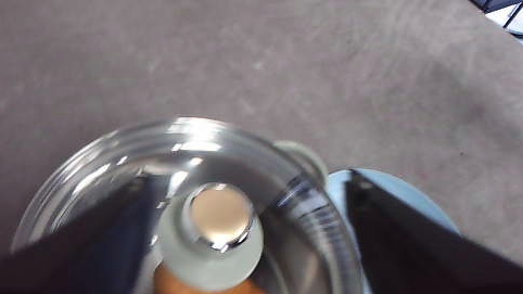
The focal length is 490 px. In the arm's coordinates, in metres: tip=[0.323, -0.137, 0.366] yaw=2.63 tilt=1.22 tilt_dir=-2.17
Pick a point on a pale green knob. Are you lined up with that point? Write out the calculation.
Pale green knob: pixel (211, 233)
Spot straight below the gripper: below the picture
Error right in the picture ~ 0.012 m
Error up in the picture ~ 0.087 m
Picture right, in the arm's axes = (cos(yaw), sin(yaw)) = (cos(2.63), sin(2.63)) = (-0.872, 0.490)
Picture up, in the arm's axes = (-sin(yaw), cos(yaw)) = (-0.490, -0.872)
Move = error right * picture right + error up * picture up = 0.012 * (-0.872, 0.490) + 0.087 * (-0.490, -0.872) = (-0.053, -0.070) m
Target = tip + move = (0.323, -0.137) + (-0.053, -0.070) = (0.270, -0.207) m
Distance to move = sqrt((-0.053)**2 + (-0.070)**2) = 0.088 m
Lined up (within 0.02 m)? 0.088 >= 0.02, so no
